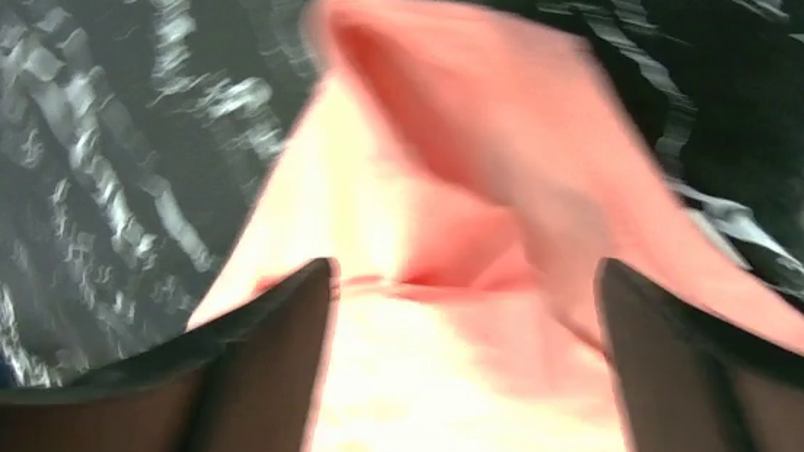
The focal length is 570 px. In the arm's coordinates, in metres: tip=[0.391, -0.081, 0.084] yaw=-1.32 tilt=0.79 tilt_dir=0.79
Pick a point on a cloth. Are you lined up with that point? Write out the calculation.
Cloth: at (468, 165)
Spot straight below the gripper: (551, 218)
Offset right in the picture ≈ -0.033 m
Offset up in the picture ≈ 0.018 m
Picture right, in the arm's axes = (cos(yaw), sin(yaw)) = (cos(-1.32), sin(-1.32)) = (0.248, -0.969)
Picture up, in the arm's axes = (-sin(yaw), cos(yaw)) = (0.969, 0.248)
Move = offset right × picture right + offset up × picture up = -0.033 × (0.248, -0.969) + 0.018 × (0.969, 0.248) = (0.009, 0.036) m
New position = tip + move = (0.391, -0.081) + (0.009, 0.036) = (0.400, -0.045) m
Distance to move = √(0.009² + 0.036²) = 0.037 m
Lined up (within 0.02 m)? 0.037 ≥ 0.02, so no
